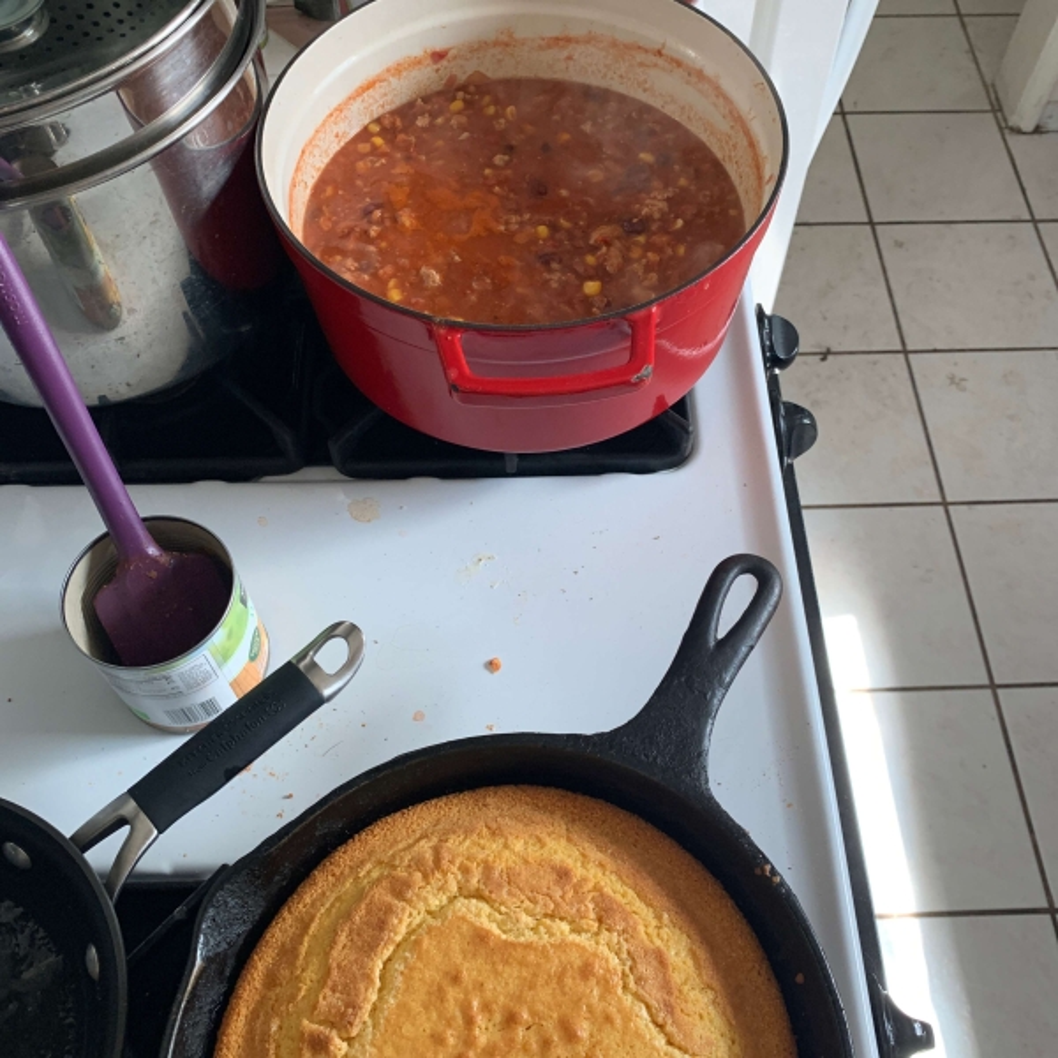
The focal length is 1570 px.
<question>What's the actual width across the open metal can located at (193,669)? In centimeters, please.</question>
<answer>My estimate is 8.1 cm.</answer>
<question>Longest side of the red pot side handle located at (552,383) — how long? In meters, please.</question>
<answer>Maybe 0.097 m.</answer>
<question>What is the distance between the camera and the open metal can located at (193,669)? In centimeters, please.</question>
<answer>It's about 70.8 cm away.</answer>
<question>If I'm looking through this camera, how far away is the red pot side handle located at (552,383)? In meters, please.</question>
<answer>Its depth is about 0.732 m.</answer>
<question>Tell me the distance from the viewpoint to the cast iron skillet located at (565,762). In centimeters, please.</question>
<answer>I'd estimate 69.3 cm.</answer>
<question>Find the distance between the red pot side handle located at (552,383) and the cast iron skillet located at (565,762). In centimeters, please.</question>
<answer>Just about 17.6 cm.</answer>
